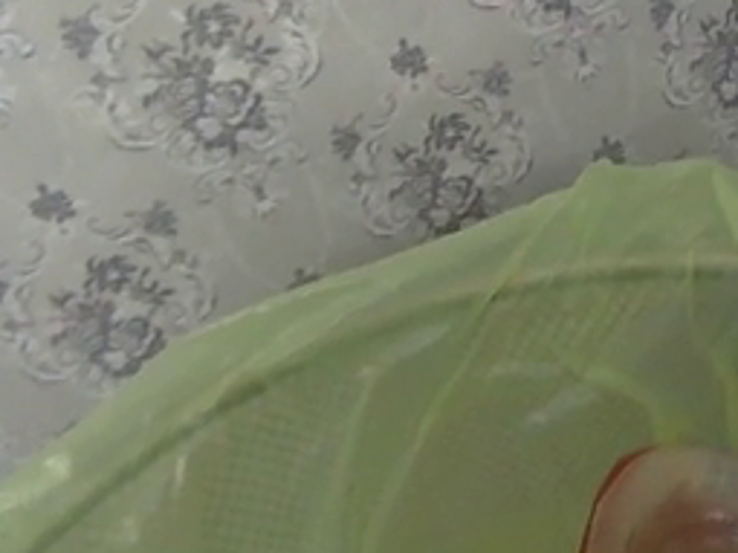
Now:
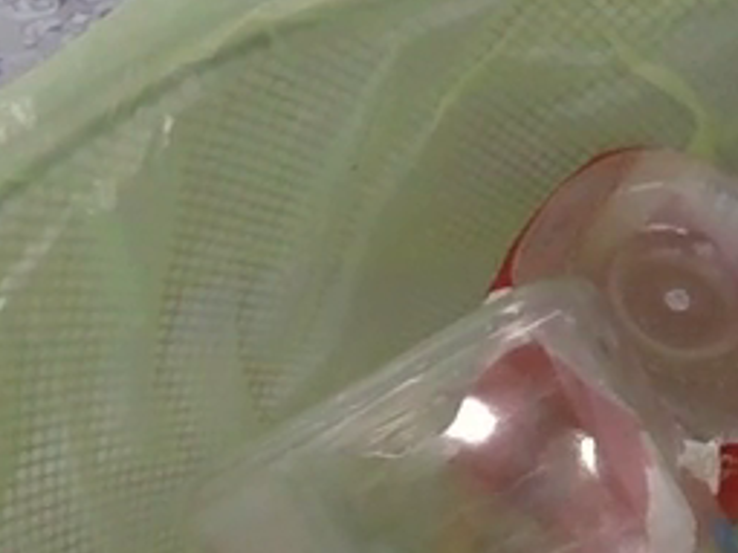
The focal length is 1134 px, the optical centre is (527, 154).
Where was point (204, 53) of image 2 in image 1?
[205, 404]
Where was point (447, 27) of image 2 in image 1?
[408, 359]
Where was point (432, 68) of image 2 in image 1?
[403, 395]
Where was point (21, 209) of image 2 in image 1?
[58, 551]
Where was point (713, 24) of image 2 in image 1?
[635, 328]
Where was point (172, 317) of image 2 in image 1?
out of view
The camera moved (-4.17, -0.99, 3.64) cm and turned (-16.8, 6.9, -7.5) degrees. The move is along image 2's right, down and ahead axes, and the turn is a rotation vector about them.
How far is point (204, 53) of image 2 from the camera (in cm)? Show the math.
Same point in image 1: (205, 404)
Lens distortion: small
Corrected for the turn = (205, 404) rotated by (16.8, -6.9, 7.5) degrees = (48, 17)
Shift in x = 48 - 204 = -156 px
Pixels from centre = 48 - 527 = -479 px
Depth = (focal length * move right - pixels from centre * move ahead) / shift = (1134 * (-4.17) - (-479) * 3.64) / (-156) = (-4728.78 - (-1743.56)) / (-156) = -2985.22 / (-156) = 19.1 cm
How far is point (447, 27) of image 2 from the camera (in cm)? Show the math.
Same point in image 1: (408, 359)
Lens distortion: small
Corrected for the turn = (408, 359) rotated by (16.8, -6.9, 7.5) degrees = (264, -2)
Shift in x = 264 - 447 = -183 px
Pixels from centre = 264 - 527 = -263 px
Depth = (focal length * move right - pixels from centre * move ahead) / shift = (1134 * (-4.17) - (-263) * 3.64) / (-183) = (-4728.78 - (-957.32)) / (-183) = -3771.46 / (-183) = 20.6 cm
